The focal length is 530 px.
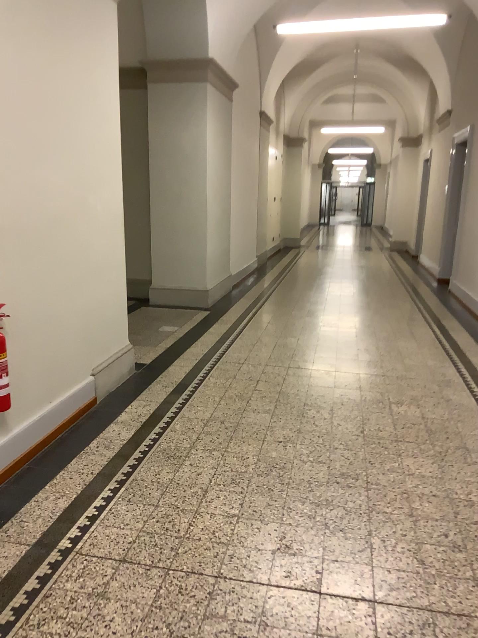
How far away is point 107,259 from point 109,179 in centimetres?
57

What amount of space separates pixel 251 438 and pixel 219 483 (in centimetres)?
55

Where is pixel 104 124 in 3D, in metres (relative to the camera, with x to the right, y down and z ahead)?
(-0.92, -1.29, 3.66)

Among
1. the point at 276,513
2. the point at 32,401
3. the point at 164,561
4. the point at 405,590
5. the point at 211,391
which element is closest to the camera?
the point at 405,590

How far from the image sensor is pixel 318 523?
2.43m

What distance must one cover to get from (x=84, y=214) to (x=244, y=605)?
2.57m

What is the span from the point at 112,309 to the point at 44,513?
72.2 inches

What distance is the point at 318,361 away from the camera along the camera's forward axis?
4.71 meters

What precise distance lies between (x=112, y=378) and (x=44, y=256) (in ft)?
4.23

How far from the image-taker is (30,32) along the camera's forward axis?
2822 mm

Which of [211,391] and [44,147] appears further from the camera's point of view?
[211,391]

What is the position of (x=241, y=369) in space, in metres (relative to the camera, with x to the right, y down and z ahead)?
(0.03, 0.48, 4.50)

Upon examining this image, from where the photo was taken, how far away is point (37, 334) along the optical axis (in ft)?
9.90

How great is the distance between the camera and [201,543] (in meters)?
2.27

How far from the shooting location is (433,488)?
2.73 metres

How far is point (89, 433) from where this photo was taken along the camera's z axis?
3.27 metres

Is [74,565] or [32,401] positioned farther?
[32,401]

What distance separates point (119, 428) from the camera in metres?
3.36

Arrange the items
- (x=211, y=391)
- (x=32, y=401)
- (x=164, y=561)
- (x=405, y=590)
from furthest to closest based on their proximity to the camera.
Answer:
(x=211, y=391) > (x=32, y=401) > (x=164, y=561) > (x=405, y=590)

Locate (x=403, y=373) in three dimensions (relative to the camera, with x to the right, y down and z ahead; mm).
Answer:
(1381, 516, 4430)

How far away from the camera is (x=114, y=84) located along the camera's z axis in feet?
12.3

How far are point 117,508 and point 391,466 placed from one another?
4.89ft

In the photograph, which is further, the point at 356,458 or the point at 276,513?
the point at 356,458
